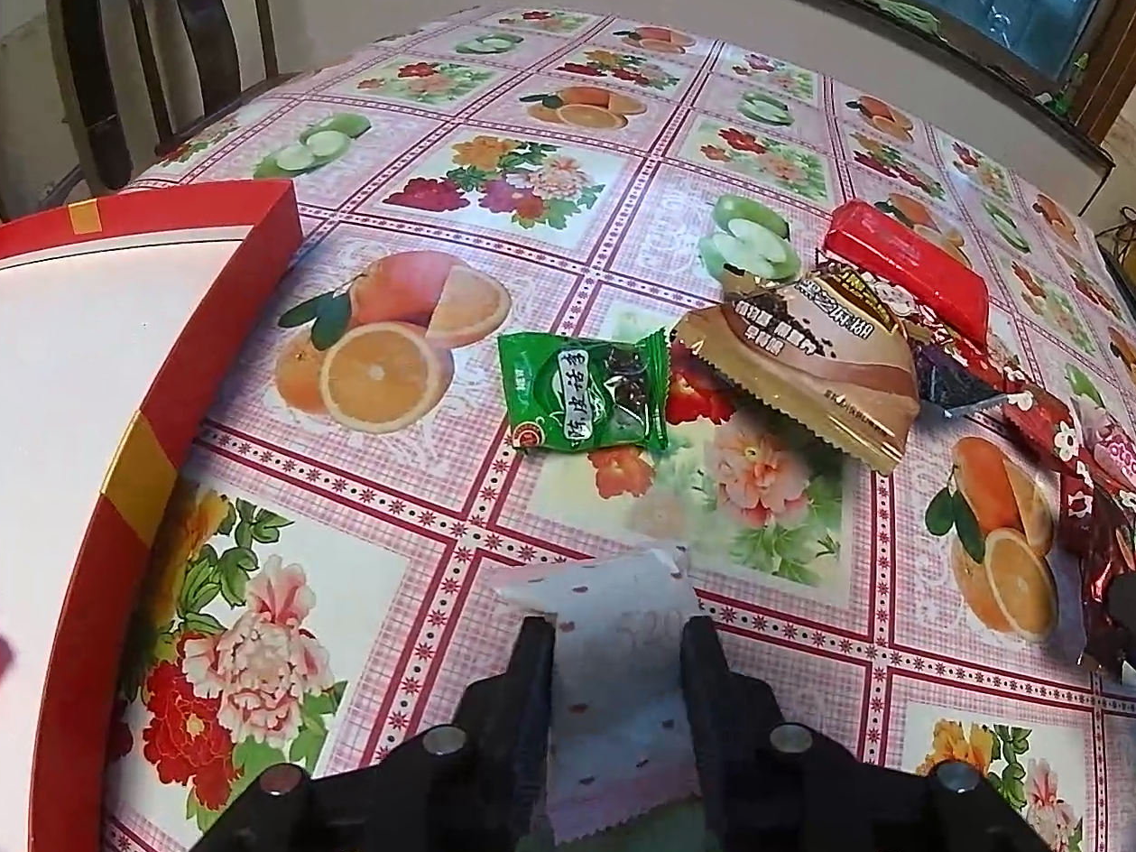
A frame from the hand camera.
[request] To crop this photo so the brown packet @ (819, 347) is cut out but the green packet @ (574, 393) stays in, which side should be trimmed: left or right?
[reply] right
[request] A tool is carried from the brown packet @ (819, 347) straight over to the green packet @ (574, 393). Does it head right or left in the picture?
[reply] left
